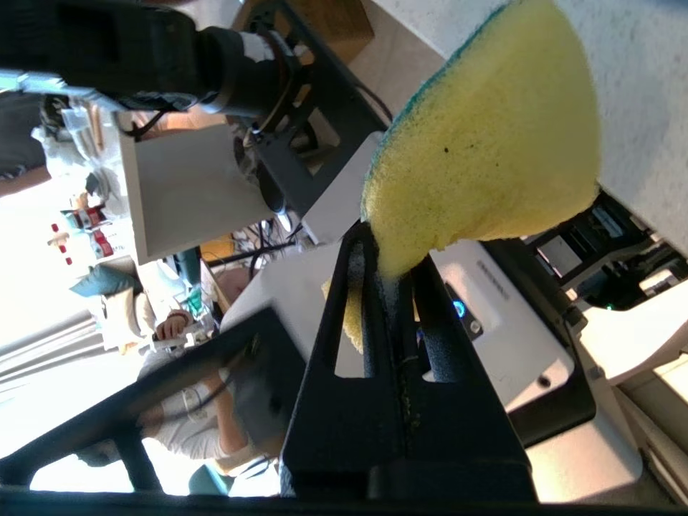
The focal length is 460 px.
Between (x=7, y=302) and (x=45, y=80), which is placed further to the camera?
(x=7, y=302)

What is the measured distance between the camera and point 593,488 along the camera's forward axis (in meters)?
0.372

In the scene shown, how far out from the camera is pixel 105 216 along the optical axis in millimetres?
1642

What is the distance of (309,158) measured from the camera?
52.1cm

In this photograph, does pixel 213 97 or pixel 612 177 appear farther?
pixel 213 97

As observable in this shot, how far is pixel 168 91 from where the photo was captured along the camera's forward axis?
0.402 metres

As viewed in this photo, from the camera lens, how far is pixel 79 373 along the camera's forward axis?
13.497ft

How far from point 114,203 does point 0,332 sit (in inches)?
127.57

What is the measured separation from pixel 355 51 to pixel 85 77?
1.369 m

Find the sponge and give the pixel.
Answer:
(486,142)

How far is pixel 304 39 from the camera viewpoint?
1.624 ft

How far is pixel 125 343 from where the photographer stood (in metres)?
3.979

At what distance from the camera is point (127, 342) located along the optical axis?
13.027 feet

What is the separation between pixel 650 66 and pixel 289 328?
23.8cm

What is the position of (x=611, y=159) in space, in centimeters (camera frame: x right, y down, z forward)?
(16.2, -6.0, 28.1)

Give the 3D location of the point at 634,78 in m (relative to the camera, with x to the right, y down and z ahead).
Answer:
(0.161, -0.100, 0.256)

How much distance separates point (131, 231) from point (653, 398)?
1.578 m

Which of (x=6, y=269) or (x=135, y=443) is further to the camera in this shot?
(x=6, y=269)
